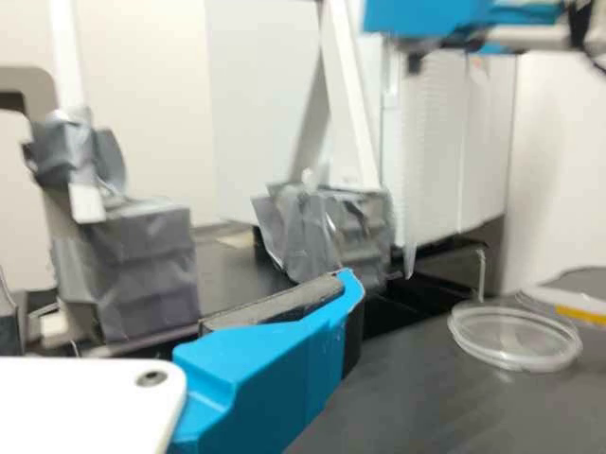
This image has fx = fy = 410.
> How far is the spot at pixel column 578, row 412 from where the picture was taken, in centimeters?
about 25.5 cm
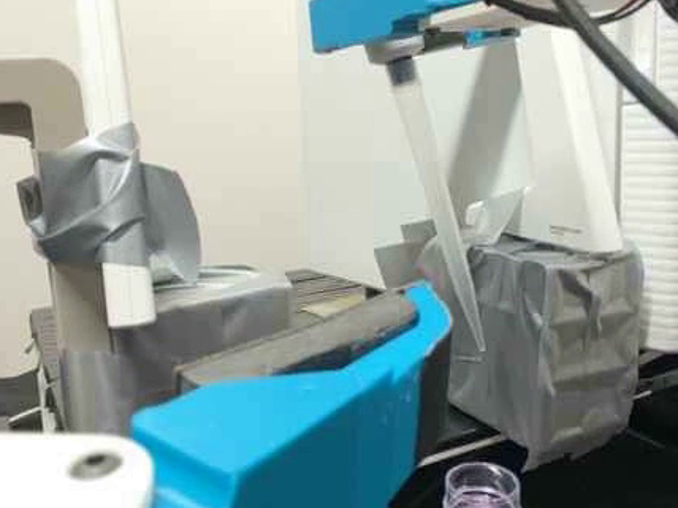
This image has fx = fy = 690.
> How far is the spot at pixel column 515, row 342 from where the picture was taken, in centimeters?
about 42.2 cm
